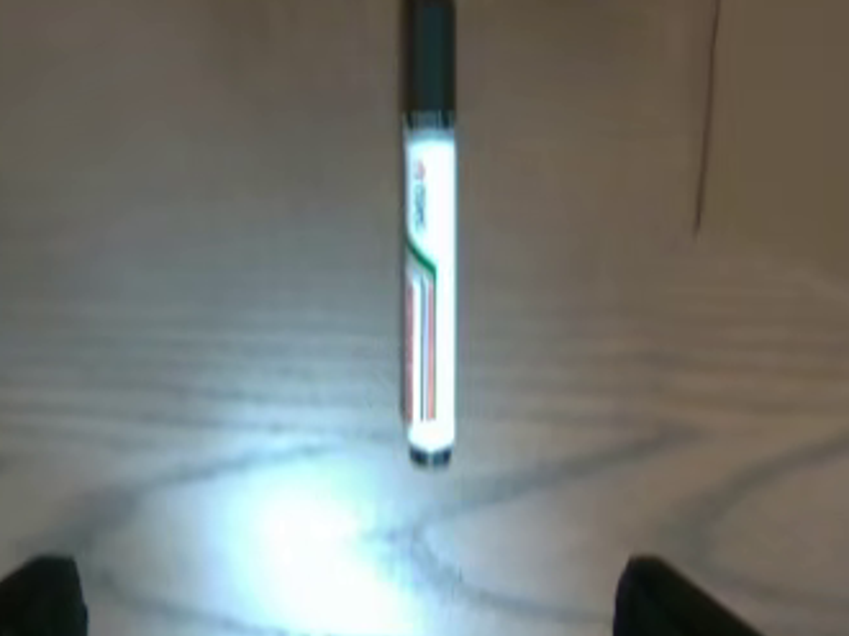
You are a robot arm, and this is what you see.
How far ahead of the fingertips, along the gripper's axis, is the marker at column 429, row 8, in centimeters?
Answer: 16.8 cm
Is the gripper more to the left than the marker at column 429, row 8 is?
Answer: yes
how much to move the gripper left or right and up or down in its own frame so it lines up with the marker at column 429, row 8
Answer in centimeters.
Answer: right 2.5 cm / up 4.5 cm
